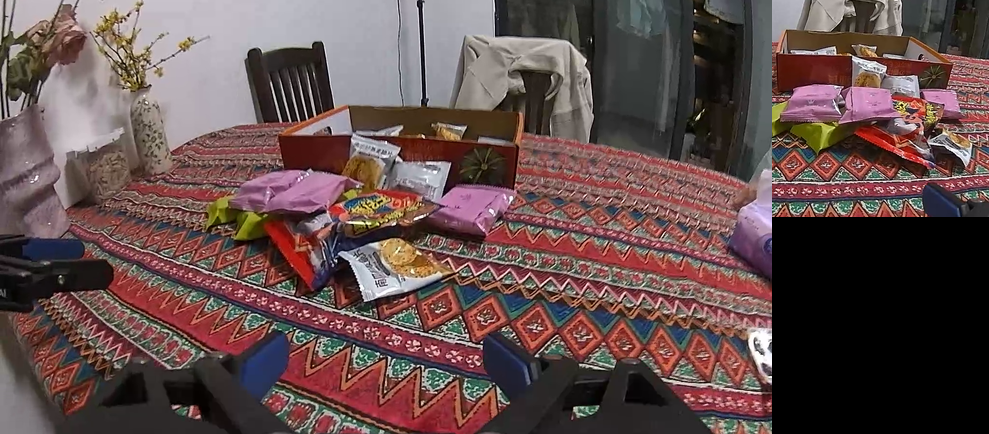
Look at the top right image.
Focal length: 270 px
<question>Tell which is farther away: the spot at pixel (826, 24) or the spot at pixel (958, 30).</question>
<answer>the spot at pixel (958, 30)</answer>
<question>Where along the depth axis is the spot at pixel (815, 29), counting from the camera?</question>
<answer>1.30 meters</answer>
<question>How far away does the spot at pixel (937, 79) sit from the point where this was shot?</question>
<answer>0.50 meters</answer>
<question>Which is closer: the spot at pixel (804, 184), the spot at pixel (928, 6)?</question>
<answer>the spot at pixel (804, 184)</answer>
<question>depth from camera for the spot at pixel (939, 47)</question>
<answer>2.36 meters</answer>
